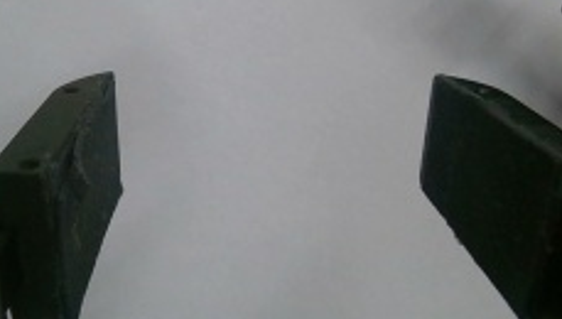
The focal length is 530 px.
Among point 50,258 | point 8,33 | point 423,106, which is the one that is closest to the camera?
point 50,258

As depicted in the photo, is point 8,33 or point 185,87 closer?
point 8,33

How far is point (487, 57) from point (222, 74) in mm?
216

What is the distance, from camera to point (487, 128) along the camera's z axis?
0.092 metres

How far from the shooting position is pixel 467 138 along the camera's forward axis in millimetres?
98

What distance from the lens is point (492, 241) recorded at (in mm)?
92

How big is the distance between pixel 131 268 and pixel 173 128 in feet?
0.182

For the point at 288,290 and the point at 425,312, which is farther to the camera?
the point at 425,312

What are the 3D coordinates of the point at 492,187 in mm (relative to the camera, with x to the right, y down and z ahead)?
(34, 4, 91)

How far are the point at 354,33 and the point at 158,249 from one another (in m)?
0.175

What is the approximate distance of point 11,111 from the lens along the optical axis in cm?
16.3

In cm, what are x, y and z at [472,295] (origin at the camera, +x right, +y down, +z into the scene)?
(8.3, 5.9, 25.4)

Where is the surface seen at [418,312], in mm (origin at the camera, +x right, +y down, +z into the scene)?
(54, 61, 230)

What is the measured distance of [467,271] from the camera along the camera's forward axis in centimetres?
25.9

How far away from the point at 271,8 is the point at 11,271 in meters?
0.216

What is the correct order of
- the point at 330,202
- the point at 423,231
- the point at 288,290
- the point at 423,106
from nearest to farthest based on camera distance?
the point at 288,290 → the point at 330,202 → the point at 423,231 → the point at 423,106

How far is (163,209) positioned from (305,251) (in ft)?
0.195

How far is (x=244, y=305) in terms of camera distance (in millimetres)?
185

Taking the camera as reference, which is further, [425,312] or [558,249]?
[425,312]

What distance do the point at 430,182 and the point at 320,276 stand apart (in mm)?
105

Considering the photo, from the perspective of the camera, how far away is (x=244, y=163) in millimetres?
210

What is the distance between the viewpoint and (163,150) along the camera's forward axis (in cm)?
19.1

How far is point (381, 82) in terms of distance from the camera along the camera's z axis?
28.7 centimetres
